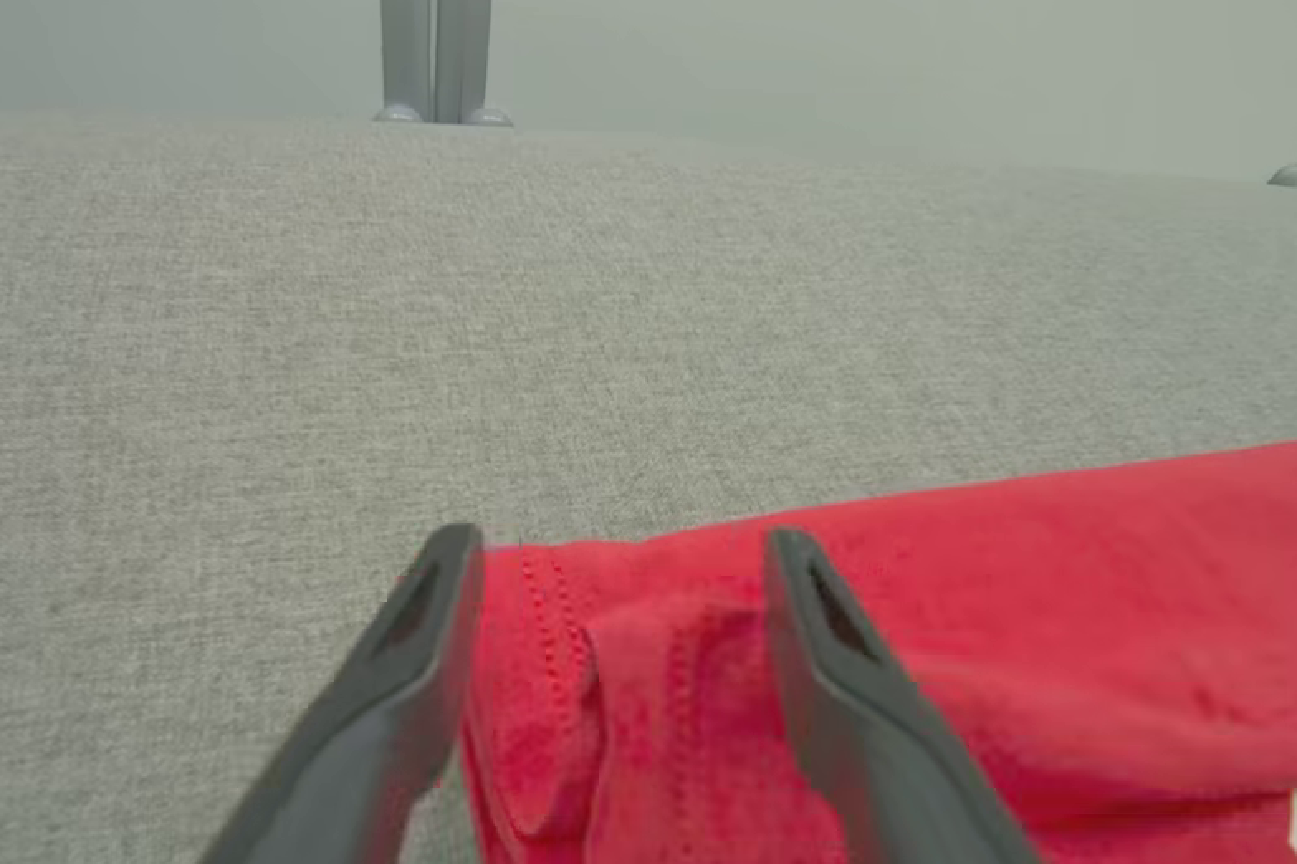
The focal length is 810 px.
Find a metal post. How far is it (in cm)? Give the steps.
Location: (432, 24)
Endpoints: (381, 33), (490, 33)
Apparent span = 490 - 381 = 109 px
True span ~ 7.4 cm
Distance from the camera = focal length * true span / apparent span = 810 * 7.4 / 109 = 55.0 cm
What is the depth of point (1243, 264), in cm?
32.4
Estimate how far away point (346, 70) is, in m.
0.552
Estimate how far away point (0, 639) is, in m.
0.128
